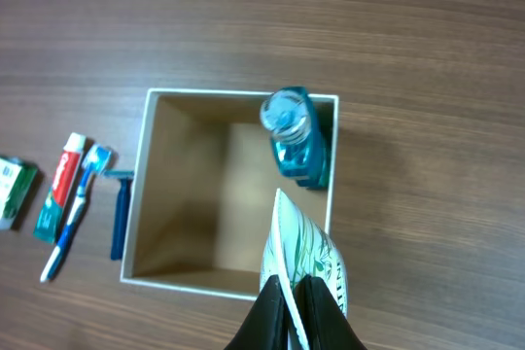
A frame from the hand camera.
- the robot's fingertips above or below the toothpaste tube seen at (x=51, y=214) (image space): below
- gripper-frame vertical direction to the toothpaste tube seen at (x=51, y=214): down
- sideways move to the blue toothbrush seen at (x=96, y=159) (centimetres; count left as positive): 26.8
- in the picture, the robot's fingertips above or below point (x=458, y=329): above
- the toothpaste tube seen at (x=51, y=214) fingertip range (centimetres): 44.5
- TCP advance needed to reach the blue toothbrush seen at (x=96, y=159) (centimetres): 30.2
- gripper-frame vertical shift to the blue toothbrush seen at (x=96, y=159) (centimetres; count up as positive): -8.0
